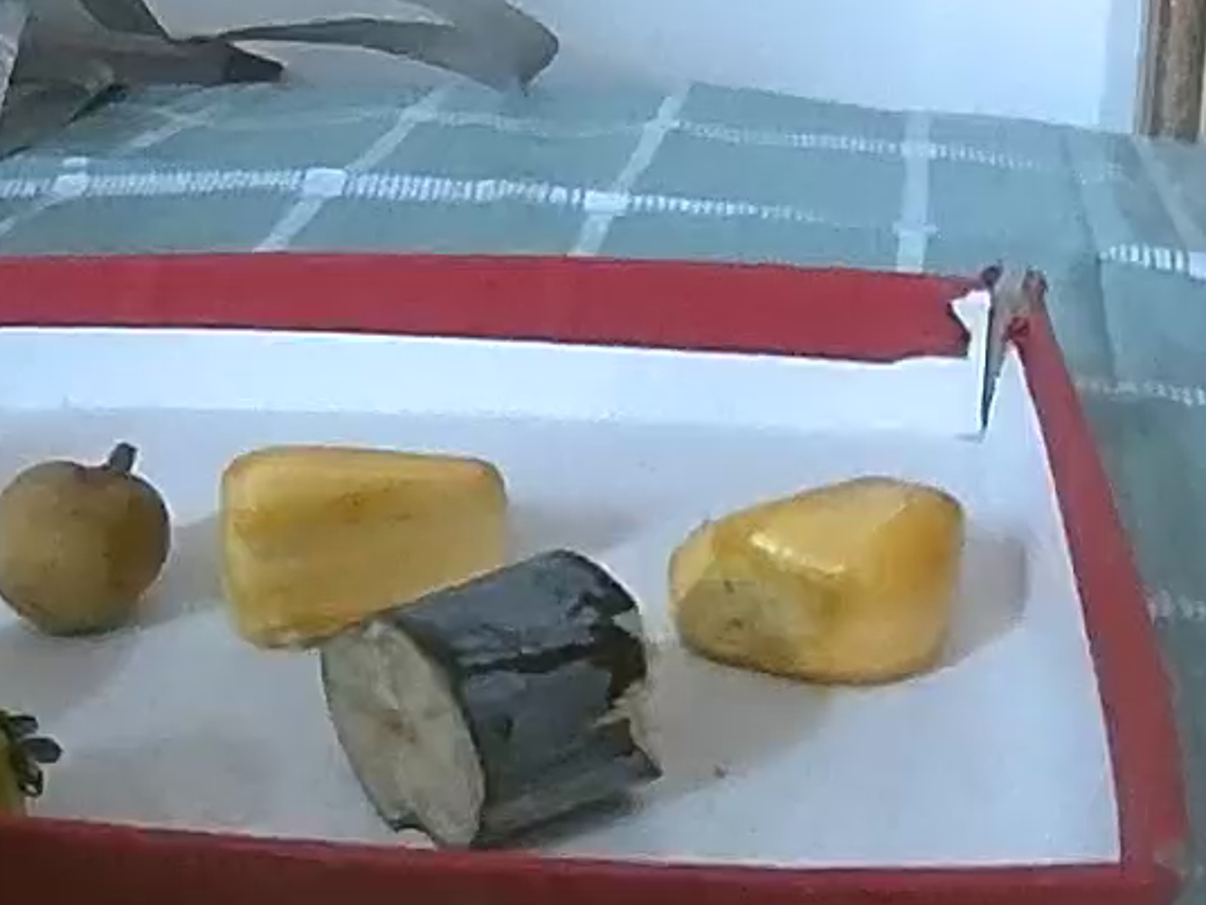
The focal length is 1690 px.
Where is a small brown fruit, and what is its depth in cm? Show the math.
Pixel: (75, 543)
Edge pixels: (58, 461), (95, 630)
Size in pixels = sqrt((95 - 58)^2 + (630 - 461)^2) = 173 px
True size: about 2.9 cm
Distance from the camera = focal length * true size / size in pixels = 1690 * 2.9 / 173 = 28.3 cm
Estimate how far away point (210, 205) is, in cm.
50.3
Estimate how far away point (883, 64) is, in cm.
75.0
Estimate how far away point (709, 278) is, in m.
0.329
